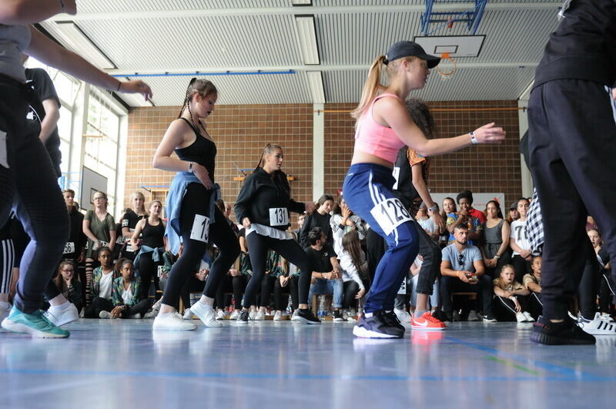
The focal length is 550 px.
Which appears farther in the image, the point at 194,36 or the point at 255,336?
the point at 194,36

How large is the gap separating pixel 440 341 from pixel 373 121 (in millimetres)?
1078

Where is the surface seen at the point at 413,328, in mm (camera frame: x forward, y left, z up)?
(3676, -705, -825)

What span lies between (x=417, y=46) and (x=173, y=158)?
1.50m

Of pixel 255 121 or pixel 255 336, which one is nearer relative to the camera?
pixel 255 336

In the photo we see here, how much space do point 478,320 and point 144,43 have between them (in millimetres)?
8386

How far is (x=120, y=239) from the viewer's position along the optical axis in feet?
25.4

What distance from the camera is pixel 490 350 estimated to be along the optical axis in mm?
1841

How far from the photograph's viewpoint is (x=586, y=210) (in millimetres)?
2129

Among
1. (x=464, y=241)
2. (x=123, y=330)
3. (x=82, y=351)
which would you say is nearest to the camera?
(x=82, y=351)

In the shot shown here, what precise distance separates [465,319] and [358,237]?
1.64 m

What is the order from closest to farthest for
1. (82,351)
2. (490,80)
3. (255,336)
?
(82,351)
(255,336)
(490,80)

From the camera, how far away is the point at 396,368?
1.33 meters

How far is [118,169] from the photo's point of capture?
14336 millimetres

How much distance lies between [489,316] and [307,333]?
401cm

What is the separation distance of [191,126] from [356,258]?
387 centimetres

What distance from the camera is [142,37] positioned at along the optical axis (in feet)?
35.6

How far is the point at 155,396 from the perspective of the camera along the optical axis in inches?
36.3

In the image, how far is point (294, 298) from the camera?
21.6 feet

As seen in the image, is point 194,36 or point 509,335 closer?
point 509,335

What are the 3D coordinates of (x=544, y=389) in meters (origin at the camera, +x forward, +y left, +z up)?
(1.01, -0.43, -0.34)

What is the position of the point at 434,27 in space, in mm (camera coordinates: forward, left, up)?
(10227, -2346, 3280)

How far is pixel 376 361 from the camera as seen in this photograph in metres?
1.50
